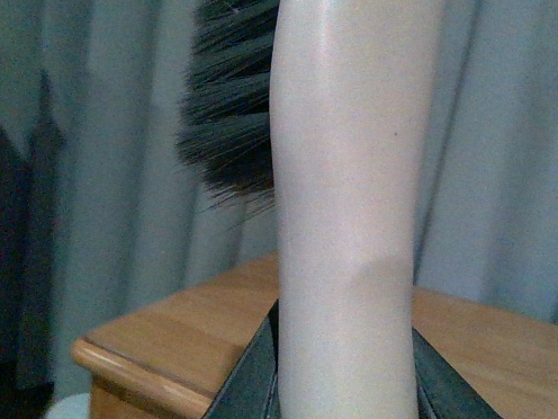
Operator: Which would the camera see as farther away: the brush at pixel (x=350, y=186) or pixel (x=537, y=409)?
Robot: pixel (x=537, y=409)
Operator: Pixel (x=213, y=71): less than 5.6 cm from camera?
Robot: No
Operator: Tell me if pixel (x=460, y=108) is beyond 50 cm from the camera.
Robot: Yes
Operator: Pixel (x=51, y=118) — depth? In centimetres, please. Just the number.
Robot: 86.7
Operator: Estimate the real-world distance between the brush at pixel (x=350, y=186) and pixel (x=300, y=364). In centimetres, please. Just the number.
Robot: 3.0
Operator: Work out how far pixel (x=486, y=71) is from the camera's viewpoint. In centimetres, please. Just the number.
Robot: 59.4
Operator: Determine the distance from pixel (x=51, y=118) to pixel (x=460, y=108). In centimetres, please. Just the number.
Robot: 73.3
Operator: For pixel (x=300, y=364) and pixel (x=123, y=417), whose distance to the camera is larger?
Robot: pixel (x=123, y=417)
